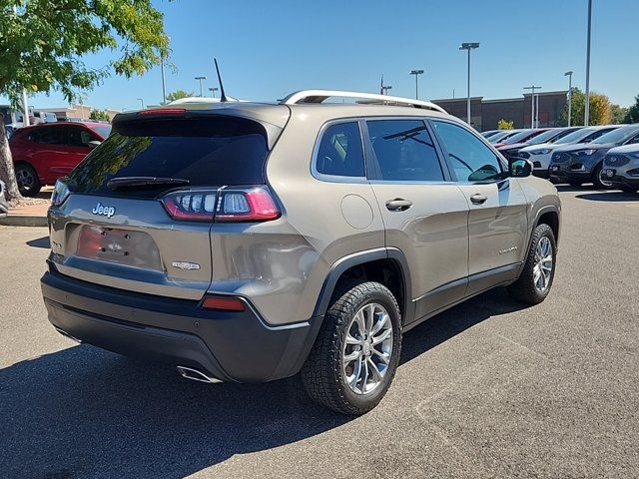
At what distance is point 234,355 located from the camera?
2.80m

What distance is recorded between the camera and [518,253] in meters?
4.98

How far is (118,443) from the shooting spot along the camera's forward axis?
311cm

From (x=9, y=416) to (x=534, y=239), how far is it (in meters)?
4.28

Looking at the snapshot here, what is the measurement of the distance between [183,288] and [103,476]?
989 mm

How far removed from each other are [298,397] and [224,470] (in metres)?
0.86

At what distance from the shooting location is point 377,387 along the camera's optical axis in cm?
347

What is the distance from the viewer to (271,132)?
3.02 meters

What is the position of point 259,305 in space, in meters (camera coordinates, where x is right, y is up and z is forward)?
(-0.29, -0.32, 2.78)

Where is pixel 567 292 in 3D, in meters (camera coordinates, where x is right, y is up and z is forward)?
(2.49, -0.54, 5.83)

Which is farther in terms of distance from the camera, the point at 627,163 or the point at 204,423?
the point at 627,163

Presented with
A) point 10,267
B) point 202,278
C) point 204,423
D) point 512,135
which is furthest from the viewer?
point 512,135

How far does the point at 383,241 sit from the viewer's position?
11.1 ft

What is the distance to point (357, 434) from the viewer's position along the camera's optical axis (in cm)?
319

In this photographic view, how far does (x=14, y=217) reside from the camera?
1027 centimetres

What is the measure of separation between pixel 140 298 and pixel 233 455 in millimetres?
941

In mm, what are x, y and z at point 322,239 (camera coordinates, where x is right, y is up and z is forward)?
(18, 3, 2986)

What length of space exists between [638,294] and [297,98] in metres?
4.17

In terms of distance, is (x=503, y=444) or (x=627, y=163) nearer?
(x=503, y=444)

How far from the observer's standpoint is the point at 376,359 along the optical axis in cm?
351

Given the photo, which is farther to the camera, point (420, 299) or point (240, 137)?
point (420, 299)

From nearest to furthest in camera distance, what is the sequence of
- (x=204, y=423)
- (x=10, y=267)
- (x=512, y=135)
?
(x=204, y=423), (x=10, y=267), (x=512, y=135)

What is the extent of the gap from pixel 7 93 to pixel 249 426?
11102 millimetres
